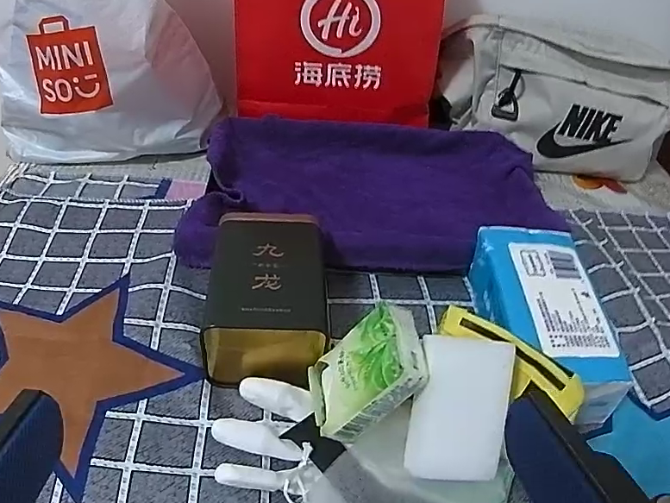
direction to move the Miniso bag at <87, 33> to reach the green tissue pack at <371, 369>, left or right: right
Centring the white sponge horizontally in the photo means moving it to the left.
Horizontal move in the image needed to bring the white sponge to the checked cloth at <87, 248>: left.
In terms of distance from the viewer, the purple towel at <363, 188> is, compared with the green tissue pack at <371, 369>, farther.
